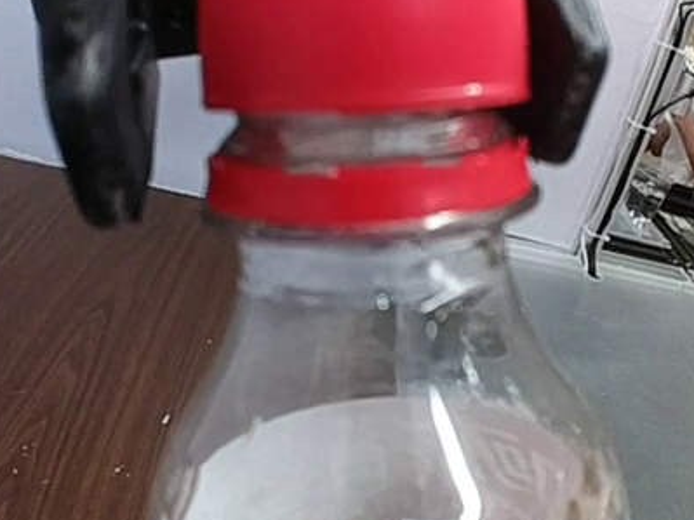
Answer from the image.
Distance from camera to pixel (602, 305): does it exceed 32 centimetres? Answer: yes
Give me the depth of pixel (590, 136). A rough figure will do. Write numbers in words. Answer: seventy-two centimetres
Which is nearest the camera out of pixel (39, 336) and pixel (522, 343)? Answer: pixel (522, 343)
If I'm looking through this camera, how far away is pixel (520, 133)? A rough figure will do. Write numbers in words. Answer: six centimetres
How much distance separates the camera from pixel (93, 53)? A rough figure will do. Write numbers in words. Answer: five centimetres
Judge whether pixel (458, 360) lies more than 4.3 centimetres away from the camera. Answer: yes
